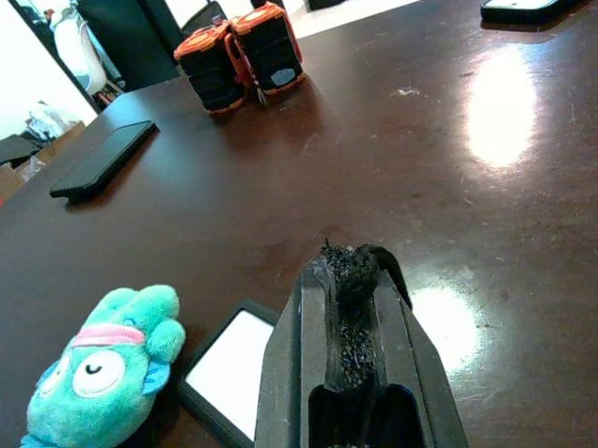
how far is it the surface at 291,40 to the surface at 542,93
~28.0 centimeters.
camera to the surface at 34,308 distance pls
~32.2 centimeters.
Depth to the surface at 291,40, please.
~44.5 centimeters.
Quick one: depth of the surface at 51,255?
~38.6 centimeters.
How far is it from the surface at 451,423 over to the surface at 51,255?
~42.5 centimeters.
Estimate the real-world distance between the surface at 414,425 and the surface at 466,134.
~25.0 centimeters.
